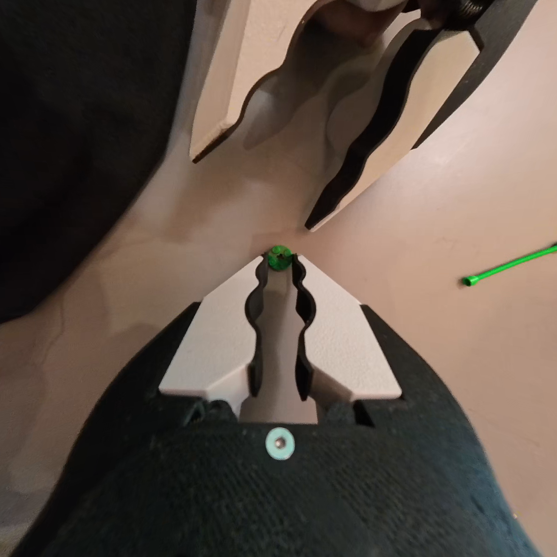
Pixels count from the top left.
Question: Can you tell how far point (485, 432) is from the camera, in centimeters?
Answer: Roughly 16.1 cm

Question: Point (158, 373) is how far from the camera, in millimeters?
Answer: Roughly 68 mm

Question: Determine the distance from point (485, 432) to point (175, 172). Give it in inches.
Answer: Roughly 10.7 in

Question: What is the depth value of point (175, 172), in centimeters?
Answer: Roughly 16.0 cm

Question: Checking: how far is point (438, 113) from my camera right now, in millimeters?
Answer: Roughly 110 mm

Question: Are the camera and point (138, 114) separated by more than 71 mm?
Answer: Yes

